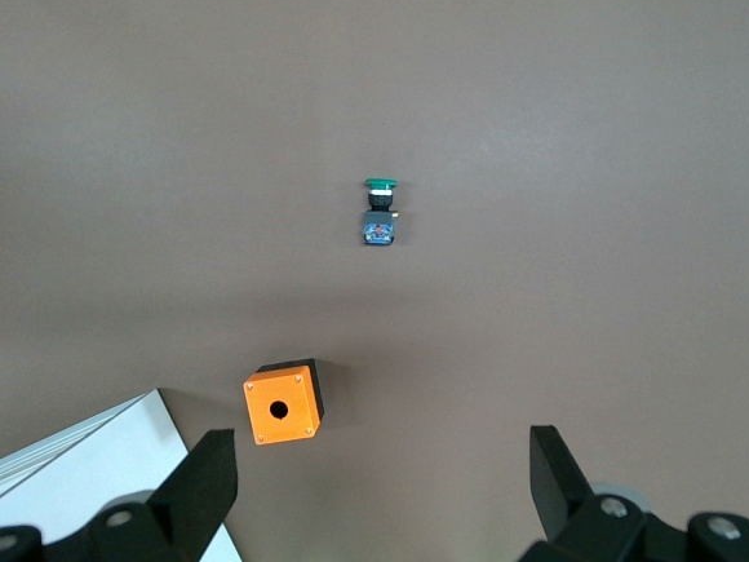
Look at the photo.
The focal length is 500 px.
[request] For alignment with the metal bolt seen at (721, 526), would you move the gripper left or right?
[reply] right
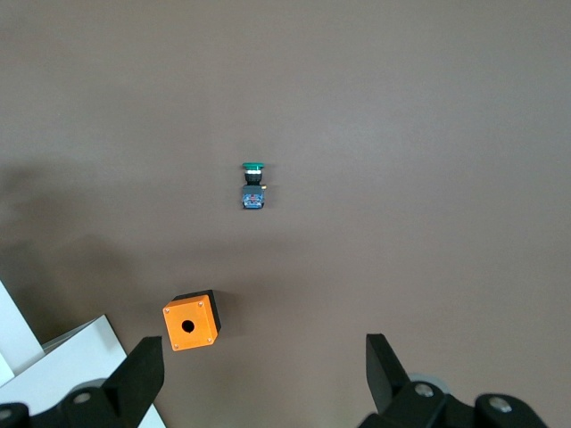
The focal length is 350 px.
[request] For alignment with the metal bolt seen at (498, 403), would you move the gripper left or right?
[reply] right
